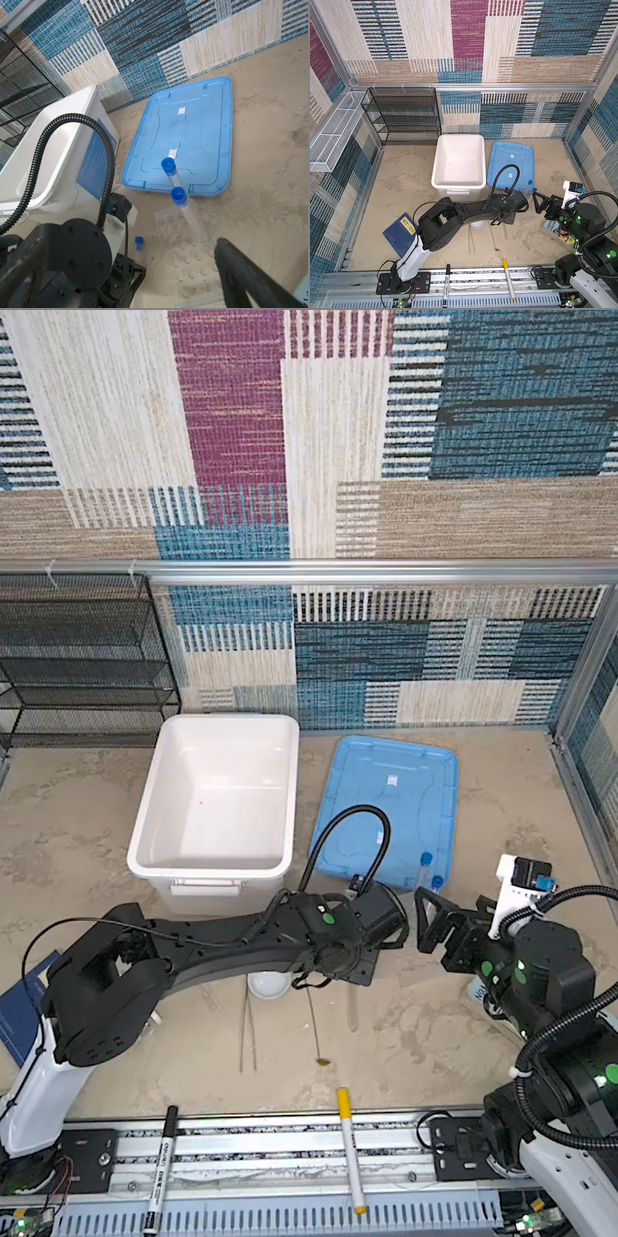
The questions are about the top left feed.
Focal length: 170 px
the rack seen at (175, 240) ahead of fingertips along the gripper's pointing direction (centimetres) = 14.8
lateral move to align with the rack seen at (175, 240) (centimetres; count right as positive) = +8.2
